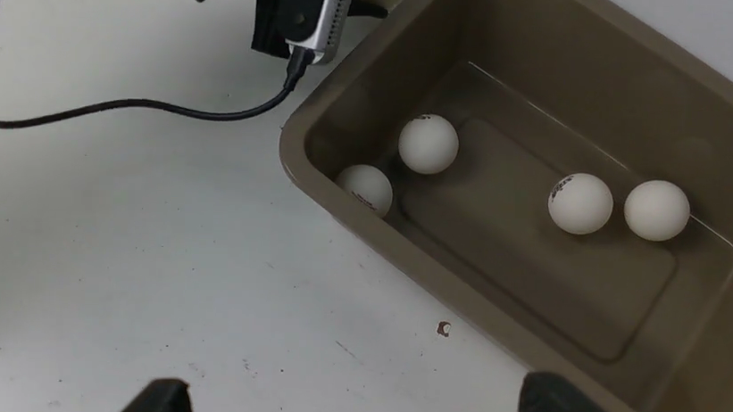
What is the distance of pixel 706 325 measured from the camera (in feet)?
1.780

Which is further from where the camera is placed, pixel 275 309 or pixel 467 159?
pixel 467 159

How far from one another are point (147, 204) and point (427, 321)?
19.8 centimetres

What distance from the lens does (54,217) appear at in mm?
513

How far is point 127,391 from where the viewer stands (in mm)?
473

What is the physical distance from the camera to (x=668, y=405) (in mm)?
504

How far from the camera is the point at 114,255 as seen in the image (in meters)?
0.508

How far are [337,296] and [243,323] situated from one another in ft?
0.205

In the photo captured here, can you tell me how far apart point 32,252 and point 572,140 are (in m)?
0.378

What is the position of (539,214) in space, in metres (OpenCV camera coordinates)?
(0.119, 0.006, 0.565)

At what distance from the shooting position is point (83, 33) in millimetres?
576

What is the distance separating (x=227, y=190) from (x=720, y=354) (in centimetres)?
32.5

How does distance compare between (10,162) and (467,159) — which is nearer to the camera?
(10,162)

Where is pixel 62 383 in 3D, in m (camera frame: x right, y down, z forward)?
(-0.180, 0.105, 0.470)

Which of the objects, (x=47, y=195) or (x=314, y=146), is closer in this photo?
(x=314, y=146)

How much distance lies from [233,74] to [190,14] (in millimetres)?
60

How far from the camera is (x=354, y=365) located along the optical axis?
0.501 metres

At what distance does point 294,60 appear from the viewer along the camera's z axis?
0.452 metres

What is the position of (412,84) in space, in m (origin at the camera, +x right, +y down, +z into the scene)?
(0.031, -0.083, 0.558)

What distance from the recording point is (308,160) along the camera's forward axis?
453mm

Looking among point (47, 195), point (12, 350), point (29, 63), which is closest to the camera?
point (12, 350)

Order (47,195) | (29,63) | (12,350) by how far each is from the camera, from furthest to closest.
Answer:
(29,63), (47,195), (12,350)

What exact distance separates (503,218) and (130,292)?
0.830 ft
